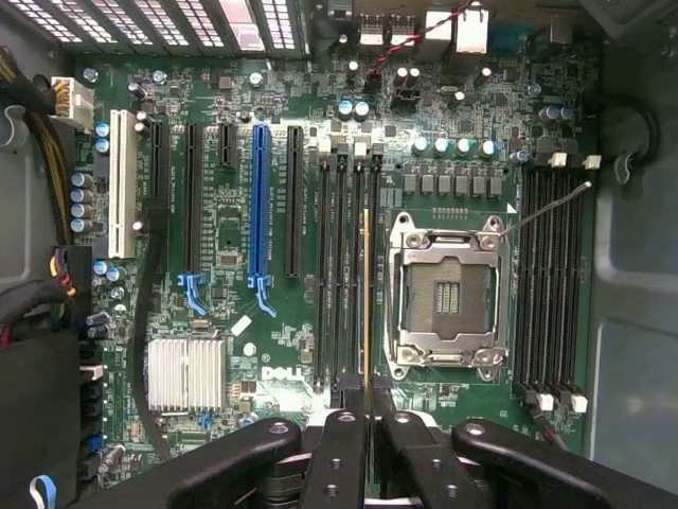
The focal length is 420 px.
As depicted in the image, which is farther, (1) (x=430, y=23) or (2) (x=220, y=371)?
(2) (x=220, y=371)

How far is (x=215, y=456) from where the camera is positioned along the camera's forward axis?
88 mm

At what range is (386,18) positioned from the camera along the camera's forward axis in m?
0.235

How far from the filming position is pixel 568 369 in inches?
10.09

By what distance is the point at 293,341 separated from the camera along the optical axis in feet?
0.848

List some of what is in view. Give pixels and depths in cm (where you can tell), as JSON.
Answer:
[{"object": "ram", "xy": [367, 306]}, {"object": "silver heat sink", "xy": [188, 373], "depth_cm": 25.2}, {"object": "empty processor socket", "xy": [444, 292], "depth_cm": 25.7}]

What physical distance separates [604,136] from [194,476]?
0.932 feet

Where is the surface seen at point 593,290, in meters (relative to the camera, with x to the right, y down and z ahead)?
(0.160, 0.019, 0.259)

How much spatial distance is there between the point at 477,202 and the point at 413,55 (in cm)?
9.6

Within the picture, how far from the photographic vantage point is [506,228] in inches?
10.13

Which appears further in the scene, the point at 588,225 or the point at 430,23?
the point at 588,225

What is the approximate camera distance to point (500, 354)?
0.257 m

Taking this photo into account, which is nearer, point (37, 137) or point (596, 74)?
point (37, 137)

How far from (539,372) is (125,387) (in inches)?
10.14

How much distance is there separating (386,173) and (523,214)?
8.8 cm

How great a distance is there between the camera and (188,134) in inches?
9.65

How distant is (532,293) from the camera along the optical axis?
0.847 ft

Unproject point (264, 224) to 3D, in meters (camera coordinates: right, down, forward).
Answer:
(-0.044, -0.021, 0.252)
